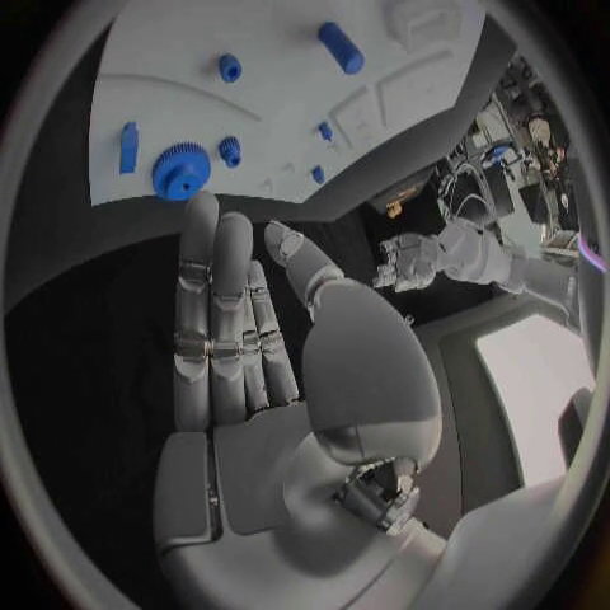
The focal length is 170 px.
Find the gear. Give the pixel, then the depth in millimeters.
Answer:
(182, 172), 115 millimeters

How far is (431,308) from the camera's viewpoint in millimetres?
2219

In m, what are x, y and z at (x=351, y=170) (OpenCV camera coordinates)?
(0.119, -0.249, 0.342)

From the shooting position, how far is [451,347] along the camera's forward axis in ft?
5.428

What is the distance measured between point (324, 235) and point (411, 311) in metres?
2.043

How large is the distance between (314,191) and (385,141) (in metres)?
0.178

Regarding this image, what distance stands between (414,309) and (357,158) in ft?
9.076

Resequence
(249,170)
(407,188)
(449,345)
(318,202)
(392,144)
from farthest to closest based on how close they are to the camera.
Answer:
(449,345)
(407,188)
(318,202)
(392,144)
(249,170)

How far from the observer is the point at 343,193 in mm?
470

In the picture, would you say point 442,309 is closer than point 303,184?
No

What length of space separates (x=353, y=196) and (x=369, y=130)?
36.0cm

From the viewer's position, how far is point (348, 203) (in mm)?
604

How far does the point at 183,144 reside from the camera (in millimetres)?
106

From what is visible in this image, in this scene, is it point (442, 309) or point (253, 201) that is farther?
point (442, 309)

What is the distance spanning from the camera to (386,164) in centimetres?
37.1

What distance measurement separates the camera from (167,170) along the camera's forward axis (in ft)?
0.356

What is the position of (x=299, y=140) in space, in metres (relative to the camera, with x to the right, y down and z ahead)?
(-0.001, -0.170, 0.183)

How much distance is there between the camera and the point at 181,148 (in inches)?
4.12
